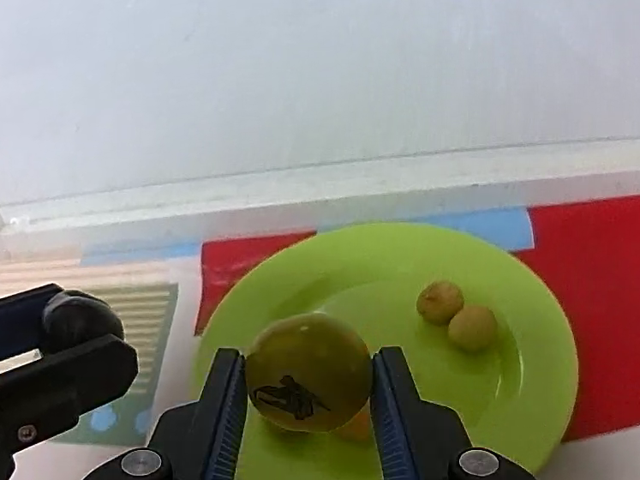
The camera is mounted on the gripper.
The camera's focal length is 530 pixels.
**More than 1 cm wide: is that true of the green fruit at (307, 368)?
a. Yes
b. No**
a

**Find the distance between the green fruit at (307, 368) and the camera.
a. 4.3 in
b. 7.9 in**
a

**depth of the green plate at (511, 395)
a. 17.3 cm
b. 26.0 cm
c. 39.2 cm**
b

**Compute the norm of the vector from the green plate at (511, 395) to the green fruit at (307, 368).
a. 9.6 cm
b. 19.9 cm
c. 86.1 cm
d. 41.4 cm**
b

